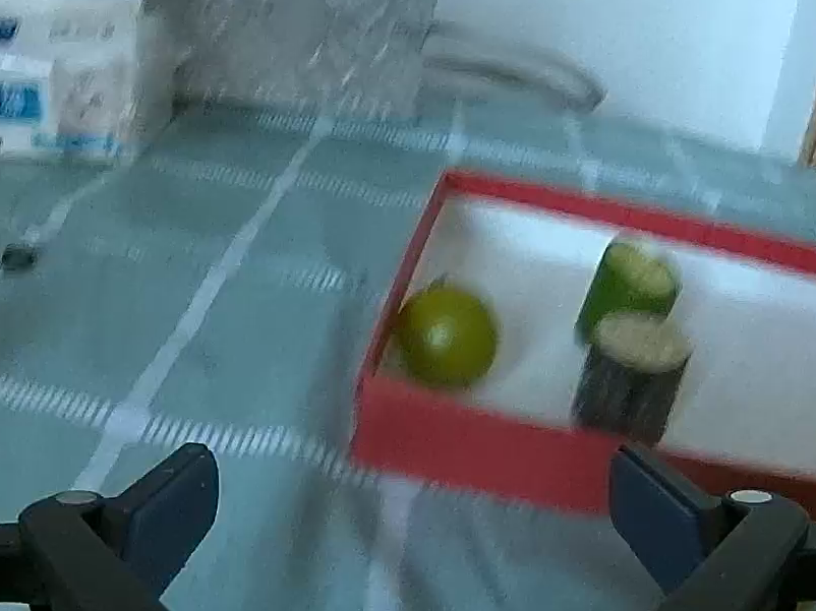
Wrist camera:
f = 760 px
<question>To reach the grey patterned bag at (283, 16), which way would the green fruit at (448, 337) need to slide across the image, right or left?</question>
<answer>Left</answer>
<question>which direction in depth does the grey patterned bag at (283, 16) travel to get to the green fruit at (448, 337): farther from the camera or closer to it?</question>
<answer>Closer</answer>
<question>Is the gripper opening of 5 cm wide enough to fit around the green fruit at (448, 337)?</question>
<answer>Yes</answer>
